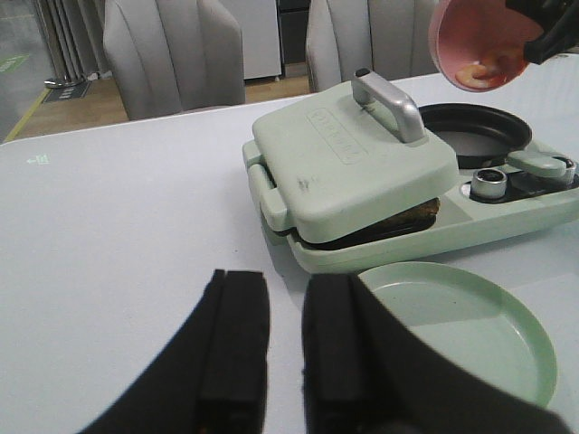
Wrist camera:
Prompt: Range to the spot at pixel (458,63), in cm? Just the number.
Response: 49.8

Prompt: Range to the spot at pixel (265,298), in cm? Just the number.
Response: 9.9

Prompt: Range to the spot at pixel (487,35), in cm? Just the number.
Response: 48.7

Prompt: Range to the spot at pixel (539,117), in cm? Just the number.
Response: 76.4

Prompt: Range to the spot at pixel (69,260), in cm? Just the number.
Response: 52.8

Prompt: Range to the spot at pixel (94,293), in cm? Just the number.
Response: 47.6

